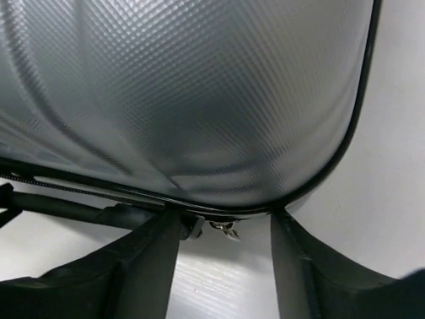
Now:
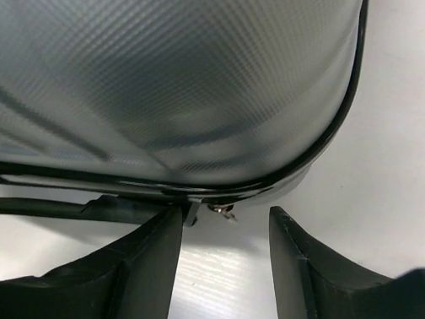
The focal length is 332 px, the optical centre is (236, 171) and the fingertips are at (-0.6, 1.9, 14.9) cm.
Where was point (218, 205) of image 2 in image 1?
[220, 222]
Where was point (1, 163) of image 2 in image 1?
[37, 166]
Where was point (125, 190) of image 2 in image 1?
[140, 200]
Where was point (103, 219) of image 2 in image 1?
[115, 225]
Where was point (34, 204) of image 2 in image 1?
[58, 205]
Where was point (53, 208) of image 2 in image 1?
[73, 209]
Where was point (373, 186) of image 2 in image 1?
[370, 209]
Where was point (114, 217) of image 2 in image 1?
[125, 223]
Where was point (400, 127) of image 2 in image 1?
[396, 155]
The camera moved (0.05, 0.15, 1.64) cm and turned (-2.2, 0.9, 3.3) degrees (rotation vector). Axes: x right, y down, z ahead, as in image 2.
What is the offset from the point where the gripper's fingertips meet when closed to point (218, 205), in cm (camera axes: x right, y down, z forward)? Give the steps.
Same point in image 1: (220, 222)
Lens distortion: small
Corrected for the turn = (220, 222) rotated by (2.2, -0.9, -3.3) degrees = (217, 210)
Disparity in y = 210 - 205 = 5 px, too small to triangulate
Depth ≈ 14.4 cm
Right of the camera = (x - centre x) · depth / focal length = (218 - 236) · 14.4 / 332 = -0.8 cm
Down from the camera = (y - centre y) · depth / focal length = (205 - 171) · 14.4 / 332 = 1.5 cm
Offset = (right, down, depth) - fingertips = (-0.8, 1.5, 14.4) - (-0.6, 1.9, 14.9) = (-0.2, -0.4, -0.5) cm
Would closing now pinch that exact spot? yes
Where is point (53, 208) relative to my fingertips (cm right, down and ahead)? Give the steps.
Same point in image 1: (73, 209)
Lens distortion: small
Corrected for the turn = (73, 209) rotated by (2.2, -0.9, -3.3) degrees = (69, 206)
Disparity in x = 69 - 53 = 16 px
Pixels from centre = 69 - 236 = -167 px
Depth = (focal length · move right - pixels from centre · move ahead) / disparity = (332 · 0.05 - (-167) · 1.64) / 16 = (16.6 - (-273.88)) / 16 = 290.48 / 16 = 18.2 cm
Right of the camera ≈ -10.2 cm
Down from the camera ≈ 2.0 cm
Offset = (right, down, depth) - fingertips = (-10.2, 2.0, 18.2) - (-0.6, 1.9, 14.9) = (-9.6, 0.1, 3.3) cm
Would closing now pinch that exact spot? no
